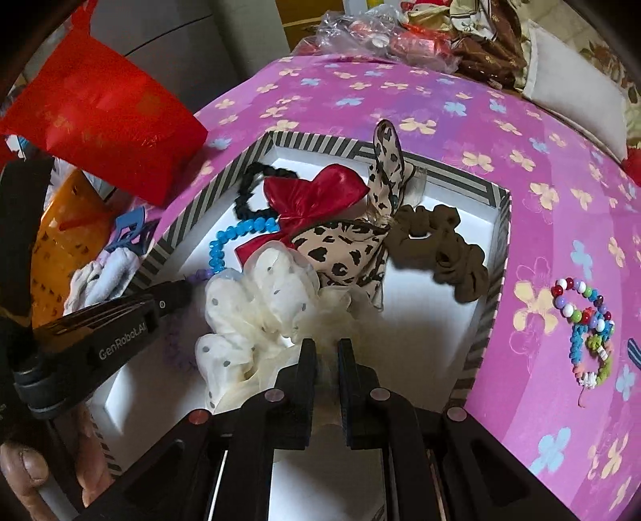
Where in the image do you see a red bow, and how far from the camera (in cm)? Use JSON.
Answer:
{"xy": [317, 196], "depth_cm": 16.6}

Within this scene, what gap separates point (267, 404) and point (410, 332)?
9.7cm

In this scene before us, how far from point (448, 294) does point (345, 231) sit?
77 millimetres

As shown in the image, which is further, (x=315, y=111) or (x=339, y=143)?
(x=315, y=111)

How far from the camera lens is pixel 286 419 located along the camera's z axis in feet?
0.23

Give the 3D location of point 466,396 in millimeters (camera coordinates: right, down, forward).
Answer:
(62, 49, 85)

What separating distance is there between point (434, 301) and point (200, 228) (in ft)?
0.64

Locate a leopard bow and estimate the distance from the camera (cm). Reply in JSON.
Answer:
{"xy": [345, 249], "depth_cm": 13.9}

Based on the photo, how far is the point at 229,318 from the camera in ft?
0.43

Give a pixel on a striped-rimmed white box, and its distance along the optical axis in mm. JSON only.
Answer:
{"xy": [305, 142], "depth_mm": 202}

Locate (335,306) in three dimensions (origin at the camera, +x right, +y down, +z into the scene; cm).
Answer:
(0.7, 1.1, 12.5)

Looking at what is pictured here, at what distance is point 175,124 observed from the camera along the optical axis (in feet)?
0.63

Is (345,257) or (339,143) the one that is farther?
(339,143)

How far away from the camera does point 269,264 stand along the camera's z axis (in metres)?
0.14

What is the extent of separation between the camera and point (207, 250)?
0.19 meters

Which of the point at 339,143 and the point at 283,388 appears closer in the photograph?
the point at 283,388

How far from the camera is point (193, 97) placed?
760 mm

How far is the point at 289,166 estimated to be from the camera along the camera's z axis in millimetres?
225

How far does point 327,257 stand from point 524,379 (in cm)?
15.0

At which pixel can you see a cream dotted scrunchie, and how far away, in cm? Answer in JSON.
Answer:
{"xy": [257, 313], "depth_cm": 13.1}

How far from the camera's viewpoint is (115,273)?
0.575ft

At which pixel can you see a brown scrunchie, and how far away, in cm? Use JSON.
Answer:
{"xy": [445, 245], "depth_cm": 12.8}
